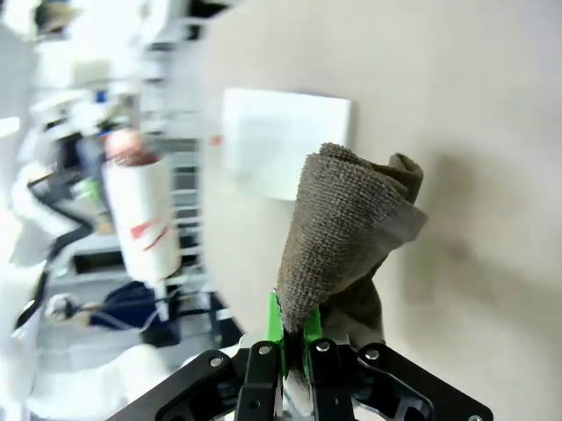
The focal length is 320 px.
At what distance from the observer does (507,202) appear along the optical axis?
0.171 m

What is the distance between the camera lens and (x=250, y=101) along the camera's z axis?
29.6 centimetres

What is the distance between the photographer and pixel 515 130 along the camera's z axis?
0.158 meters

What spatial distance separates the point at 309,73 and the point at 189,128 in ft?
8.147

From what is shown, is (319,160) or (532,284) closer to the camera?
(319,160)

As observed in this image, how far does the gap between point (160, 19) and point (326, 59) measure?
1.172 meters

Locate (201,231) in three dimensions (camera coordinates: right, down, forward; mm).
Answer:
(-193, 40, 766)

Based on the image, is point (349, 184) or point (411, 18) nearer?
point (349, 184)

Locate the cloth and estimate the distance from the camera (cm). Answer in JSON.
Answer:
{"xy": [347, 231], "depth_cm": 11.2}

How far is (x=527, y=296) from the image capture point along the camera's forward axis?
0.159m

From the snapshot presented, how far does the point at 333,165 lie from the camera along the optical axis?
0.365ft

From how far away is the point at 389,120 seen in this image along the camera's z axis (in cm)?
25.0

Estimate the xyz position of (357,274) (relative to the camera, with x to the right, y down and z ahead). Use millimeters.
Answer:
(30, 23, 121)

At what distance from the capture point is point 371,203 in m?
0.110

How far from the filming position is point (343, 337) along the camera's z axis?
107mm

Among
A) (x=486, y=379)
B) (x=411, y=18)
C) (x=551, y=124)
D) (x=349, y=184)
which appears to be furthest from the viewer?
(x=411, y=18)

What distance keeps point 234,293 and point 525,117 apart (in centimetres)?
56.2

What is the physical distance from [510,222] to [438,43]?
0.137 meters
